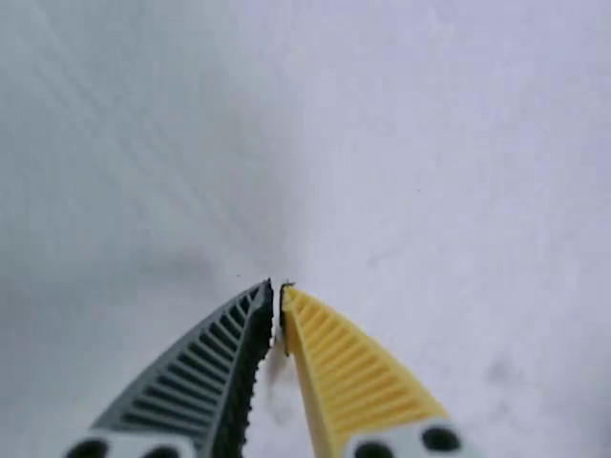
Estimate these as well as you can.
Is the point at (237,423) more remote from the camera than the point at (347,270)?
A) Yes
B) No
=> B)
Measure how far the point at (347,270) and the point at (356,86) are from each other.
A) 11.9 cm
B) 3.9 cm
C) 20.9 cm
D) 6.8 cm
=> D)
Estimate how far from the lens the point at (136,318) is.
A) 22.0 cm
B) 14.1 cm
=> B)
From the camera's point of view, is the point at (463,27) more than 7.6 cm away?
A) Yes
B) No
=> A)
